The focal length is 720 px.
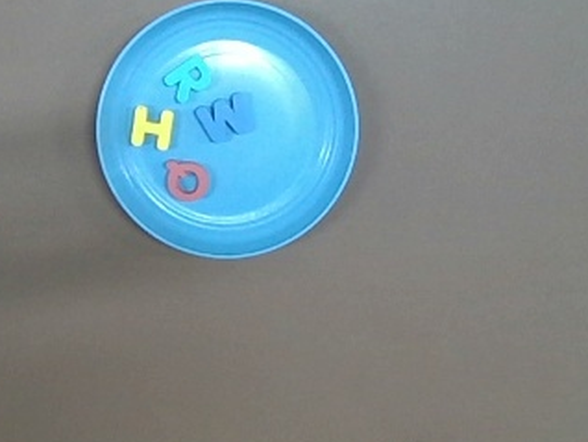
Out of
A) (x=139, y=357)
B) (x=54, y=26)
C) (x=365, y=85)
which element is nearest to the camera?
(x=54, y=26)

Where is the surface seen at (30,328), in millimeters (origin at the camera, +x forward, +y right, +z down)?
(581, -221, 90)

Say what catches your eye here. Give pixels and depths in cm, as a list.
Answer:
- blue plate (283,145): 55.9 cm

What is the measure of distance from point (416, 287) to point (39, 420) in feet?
1.124

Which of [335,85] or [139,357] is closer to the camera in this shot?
[335,85]

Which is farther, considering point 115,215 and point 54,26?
point 115,215

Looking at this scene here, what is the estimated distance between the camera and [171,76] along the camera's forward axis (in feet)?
1.754

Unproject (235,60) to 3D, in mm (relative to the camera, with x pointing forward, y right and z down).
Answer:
(537, -44, -122)

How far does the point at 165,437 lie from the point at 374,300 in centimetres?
21.8

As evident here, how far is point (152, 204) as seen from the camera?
0.553 metres

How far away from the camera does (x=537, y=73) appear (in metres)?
0.575

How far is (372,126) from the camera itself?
57.0 centimetres

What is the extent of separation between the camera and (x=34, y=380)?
0.594 metres

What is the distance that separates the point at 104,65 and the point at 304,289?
0.242 metres

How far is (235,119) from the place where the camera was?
1.797ft

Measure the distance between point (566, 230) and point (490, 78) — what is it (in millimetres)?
144

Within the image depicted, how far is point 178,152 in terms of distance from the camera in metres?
0.551

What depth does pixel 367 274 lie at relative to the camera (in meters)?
0.603
